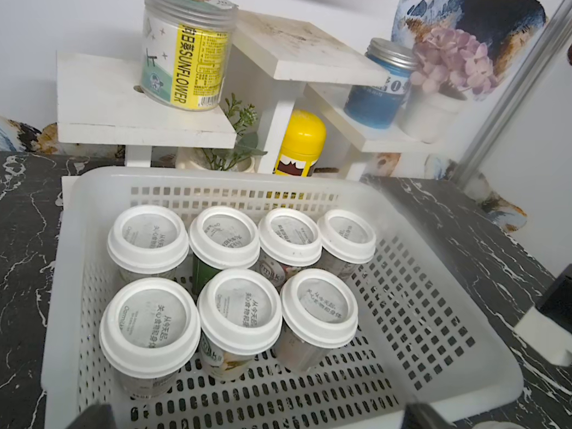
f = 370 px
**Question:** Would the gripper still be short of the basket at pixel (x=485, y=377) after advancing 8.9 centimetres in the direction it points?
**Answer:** Yes.

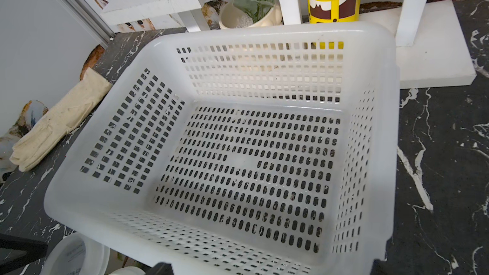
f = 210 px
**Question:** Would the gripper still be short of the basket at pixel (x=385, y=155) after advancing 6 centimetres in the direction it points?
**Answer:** Yes.

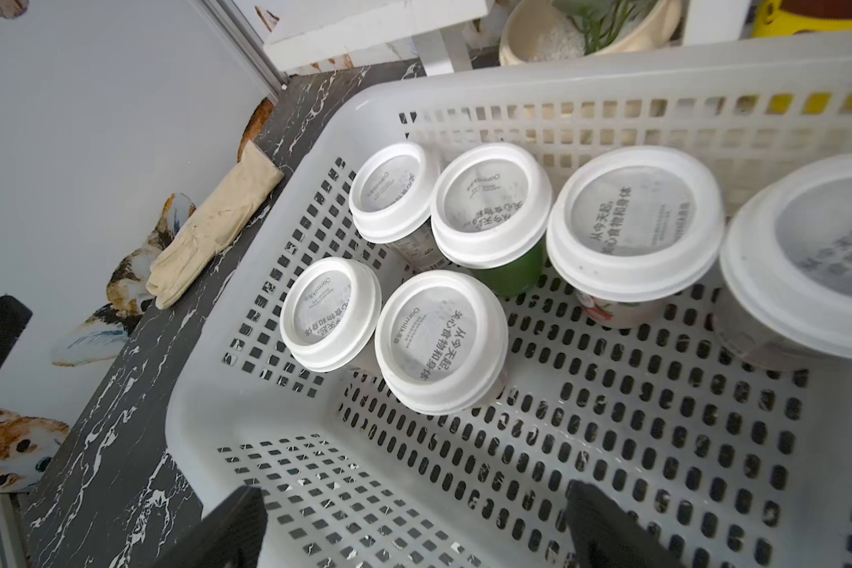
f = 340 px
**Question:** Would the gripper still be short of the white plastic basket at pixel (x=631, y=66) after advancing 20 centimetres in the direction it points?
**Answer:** No.

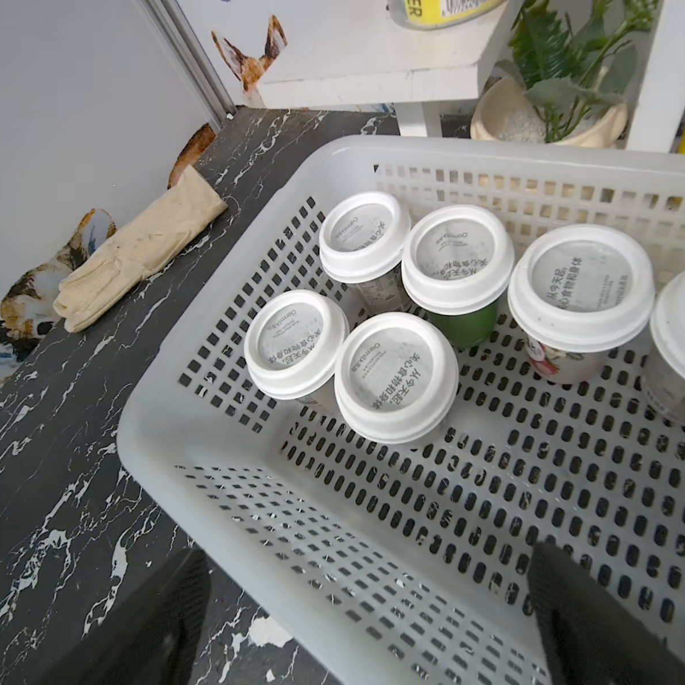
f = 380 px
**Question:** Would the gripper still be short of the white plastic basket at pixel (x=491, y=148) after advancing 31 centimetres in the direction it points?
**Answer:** No.

